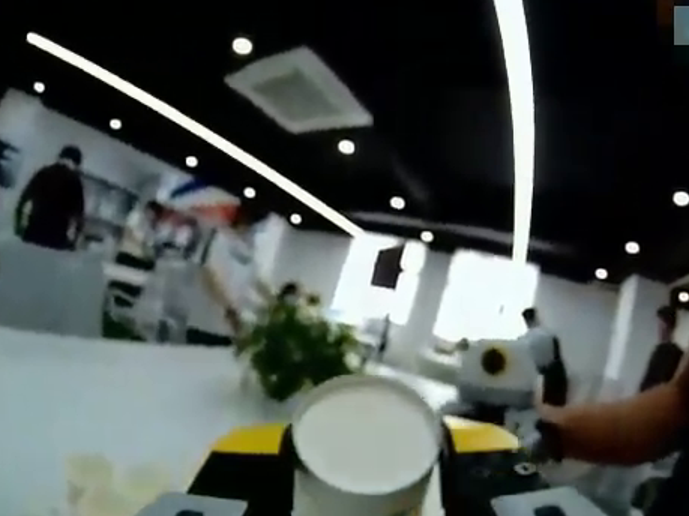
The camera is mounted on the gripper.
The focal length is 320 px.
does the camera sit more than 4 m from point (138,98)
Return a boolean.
false
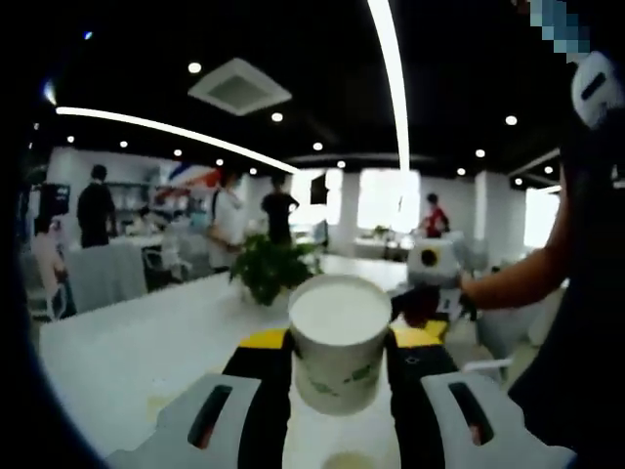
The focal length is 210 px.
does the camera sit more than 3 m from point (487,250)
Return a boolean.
true
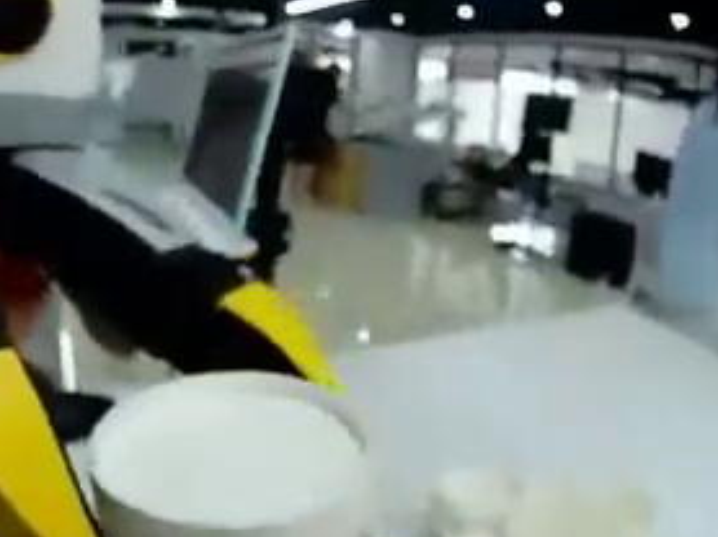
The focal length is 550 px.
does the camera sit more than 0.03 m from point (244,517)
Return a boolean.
true
